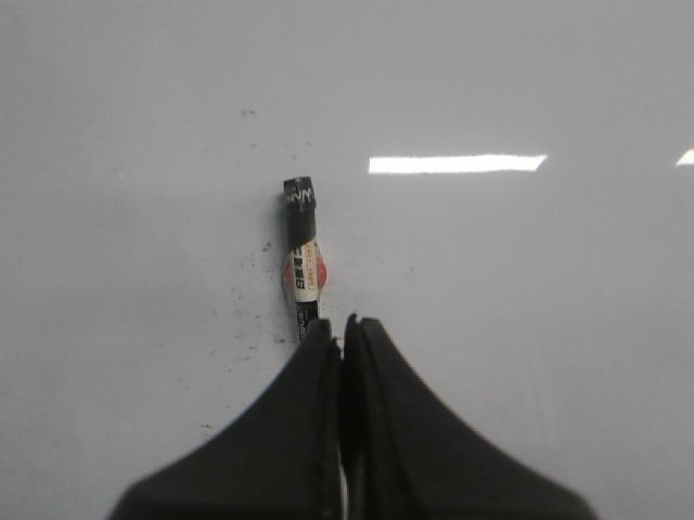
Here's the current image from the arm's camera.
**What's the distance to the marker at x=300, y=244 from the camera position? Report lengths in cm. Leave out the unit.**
33.9

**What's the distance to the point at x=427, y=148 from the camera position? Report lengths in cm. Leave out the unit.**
36.0

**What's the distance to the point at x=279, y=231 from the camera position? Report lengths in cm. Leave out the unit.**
36.4

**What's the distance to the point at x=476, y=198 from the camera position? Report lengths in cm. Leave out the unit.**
36.5

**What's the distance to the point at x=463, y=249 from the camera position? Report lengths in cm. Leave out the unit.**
36.9

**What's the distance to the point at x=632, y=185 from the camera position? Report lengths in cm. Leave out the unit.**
36.6

